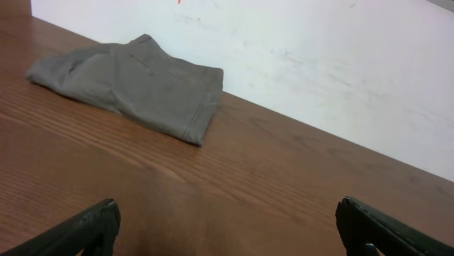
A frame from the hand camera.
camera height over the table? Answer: 23.9 centimetres
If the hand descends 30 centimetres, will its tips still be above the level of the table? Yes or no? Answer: no
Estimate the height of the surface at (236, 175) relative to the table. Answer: 0.0 centimetres
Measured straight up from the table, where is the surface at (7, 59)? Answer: 0.0 centimetres
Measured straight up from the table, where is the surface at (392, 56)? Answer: 23.5 centimetres
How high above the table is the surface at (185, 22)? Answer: 12.7 centimetres
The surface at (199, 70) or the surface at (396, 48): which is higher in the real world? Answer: the surface at (396, 48)
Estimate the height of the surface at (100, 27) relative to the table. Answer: 3.8 centimetres
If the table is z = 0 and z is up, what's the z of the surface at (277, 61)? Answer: 12.5 centimetres
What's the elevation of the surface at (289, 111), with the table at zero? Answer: 1.9 centimetres
